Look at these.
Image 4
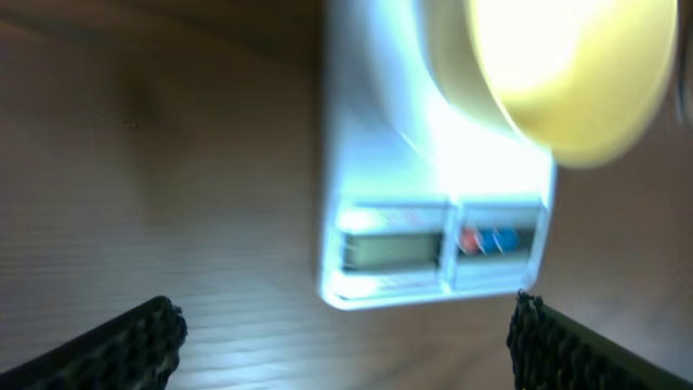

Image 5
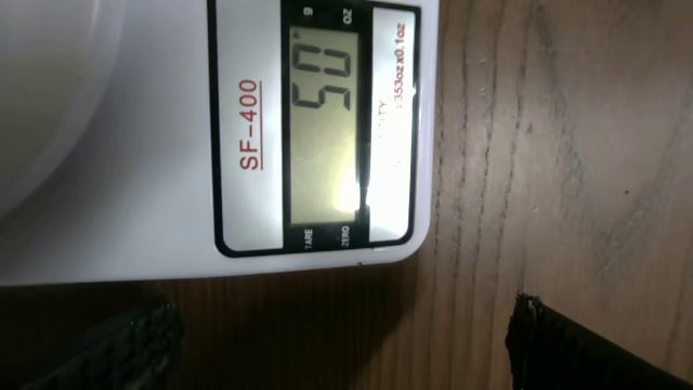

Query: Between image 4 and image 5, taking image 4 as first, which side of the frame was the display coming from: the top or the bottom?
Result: The bottom.
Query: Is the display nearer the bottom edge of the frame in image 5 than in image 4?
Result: No.
